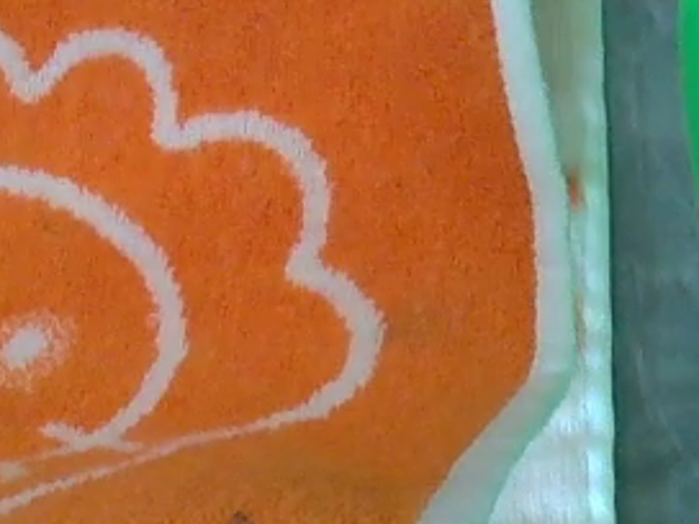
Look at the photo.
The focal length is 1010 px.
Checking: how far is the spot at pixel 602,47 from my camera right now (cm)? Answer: around 18.8 cm
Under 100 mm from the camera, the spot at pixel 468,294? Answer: no
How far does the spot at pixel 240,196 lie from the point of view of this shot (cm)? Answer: around 19.5 cm
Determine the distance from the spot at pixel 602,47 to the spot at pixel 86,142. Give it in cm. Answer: around 10.4 cm
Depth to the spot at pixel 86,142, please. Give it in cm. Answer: around 21.0 cm
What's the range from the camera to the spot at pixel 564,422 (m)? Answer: around 0.181 m
